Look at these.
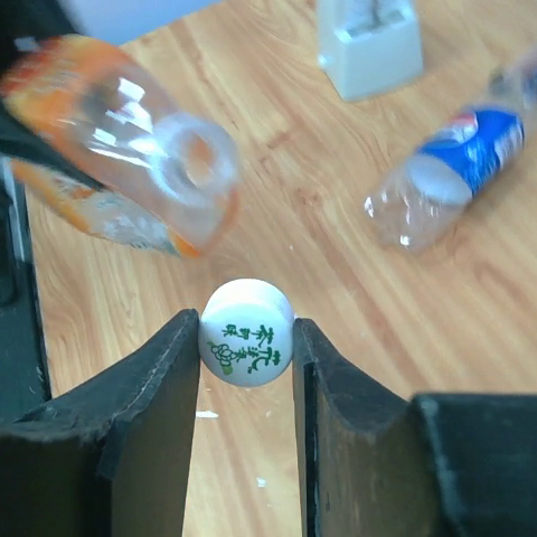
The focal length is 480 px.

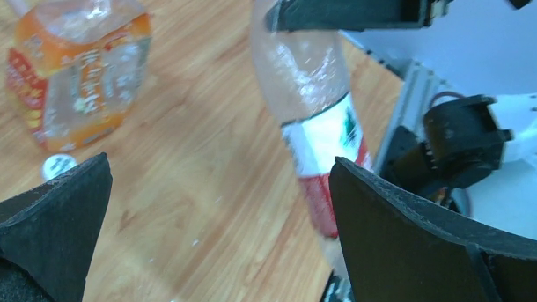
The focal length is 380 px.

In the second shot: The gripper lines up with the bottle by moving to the left.
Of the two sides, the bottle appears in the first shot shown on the right.
